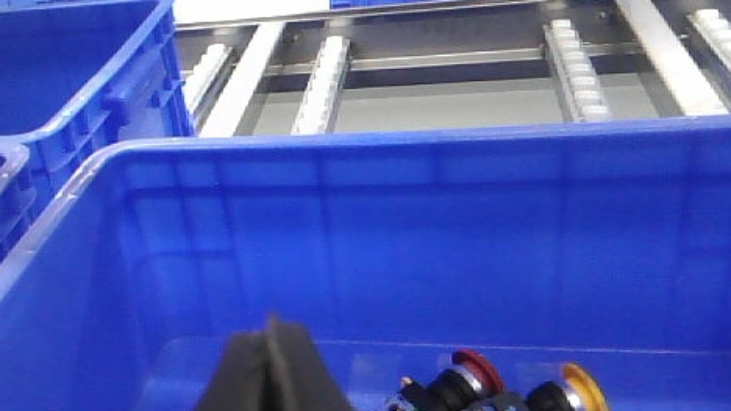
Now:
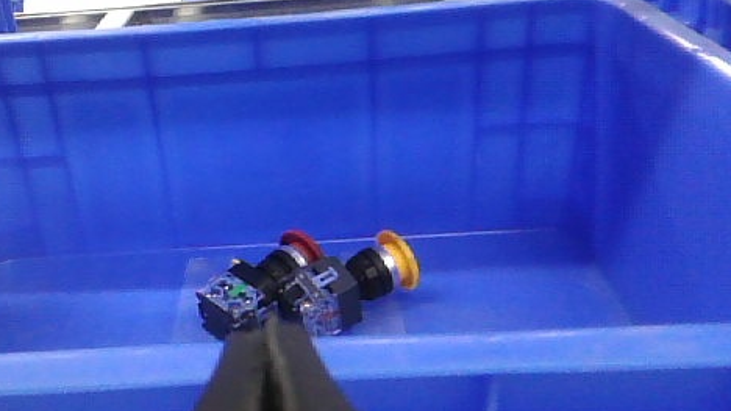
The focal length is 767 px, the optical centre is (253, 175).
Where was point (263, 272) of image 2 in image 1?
[437, 399]
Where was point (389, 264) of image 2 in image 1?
[575, 404]
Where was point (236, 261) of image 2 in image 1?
[407, 380]
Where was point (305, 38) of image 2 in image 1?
[490, 155]
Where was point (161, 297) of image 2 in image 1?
hidden
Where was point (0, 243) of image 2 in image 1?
[172, 324]
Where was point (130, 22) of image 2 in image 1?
[282, 36]
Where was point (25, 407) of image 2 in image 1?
out of view
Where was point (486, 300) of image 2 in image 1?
out of view
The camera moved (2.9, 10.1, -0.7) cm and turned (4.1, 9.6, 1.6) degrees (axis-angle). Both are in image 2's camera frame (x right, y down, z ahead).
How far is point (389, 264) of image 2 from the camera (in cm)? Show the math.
Same point in image 1: (575, 404)
Lens distortion: small
With the camera's turn undone = (575, 404) rotated by (-4.1, -9.6, -1.6) degrees = (445, 444)
Shift in y = 444 − 264 = 180 px
Pixels from centre = 444 − 175 = 269 px
Depth = (focal length × move down − pixels from centre × move ahead) ÷ shift = (767 × 10.1 − 269 × (-0.7)) ÷ 180 = (7746.7 − (-188.3)) ÷ 180 = 7935 ÷ 180 = 44.1 cm
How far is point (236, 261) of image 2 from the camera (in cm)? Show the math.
Same point in image 1: (407, 380)
Lens distortion: small
With the camera's turn undone = (407, 380) rotated by (-4.1, -9.6, -1.6) degrees = (285, 433)
Shift in y = 433 − 261 = 172 px
Pixels from centre = 433 − 175 = 258 px
Depth = (focal length × move down − pixels from centre × move ahead) ÷ shift = (767 × 10.1 − 258 × (-0.7)) ÷ 172 = (7746.7 − (-180.6)) ÷ 172 = 7927.3 ÷ 172 = 46.1 cm
